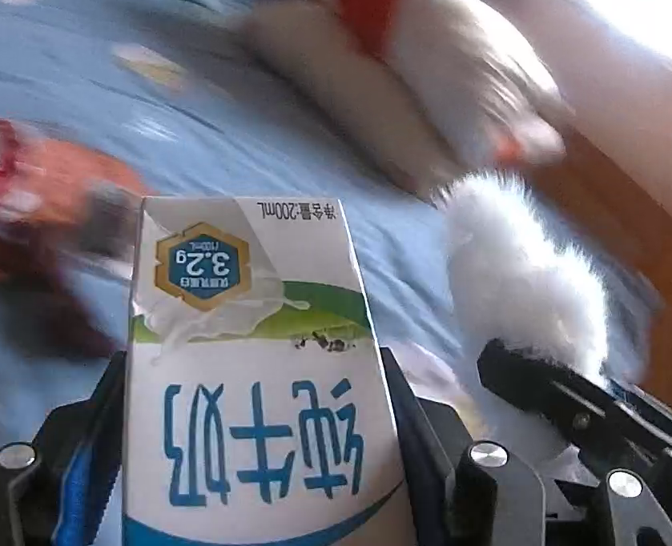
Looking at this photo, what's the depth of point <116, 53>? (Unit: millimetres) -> 606 millimetres
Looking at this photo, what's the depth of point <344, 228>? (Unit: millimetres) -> 120 millimetres
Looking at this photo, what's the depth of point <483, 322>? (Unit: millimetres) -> 143 millimetres
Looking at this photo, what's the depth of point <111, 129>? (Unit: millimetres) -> 431 millimetres
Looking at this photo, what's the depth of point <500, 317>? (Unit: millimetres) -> 139 millimetres
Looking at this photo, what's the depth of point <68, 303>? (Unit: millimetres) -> 229 millimetres
